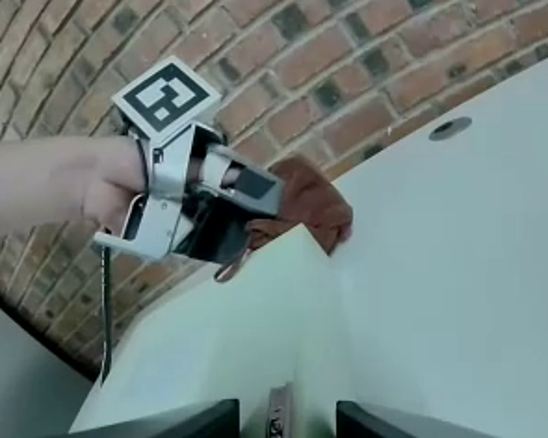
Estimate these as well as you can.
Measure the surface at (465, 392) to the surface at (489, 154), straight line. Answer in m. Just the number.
0.231
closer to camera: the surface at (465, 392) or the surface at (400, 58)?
surface at (465, 392)
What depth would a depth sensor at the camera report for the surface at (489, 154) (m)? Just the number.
0.232
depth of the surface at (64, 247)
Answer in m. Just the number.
0.575
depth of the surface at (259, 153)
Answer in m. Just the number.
0.460
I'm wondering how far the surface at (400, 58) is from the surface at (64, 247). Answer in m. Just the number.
0.757
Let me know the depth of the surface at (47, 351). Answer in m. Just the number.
0.648
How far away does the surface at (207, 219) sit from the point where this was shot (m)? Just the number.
0.258
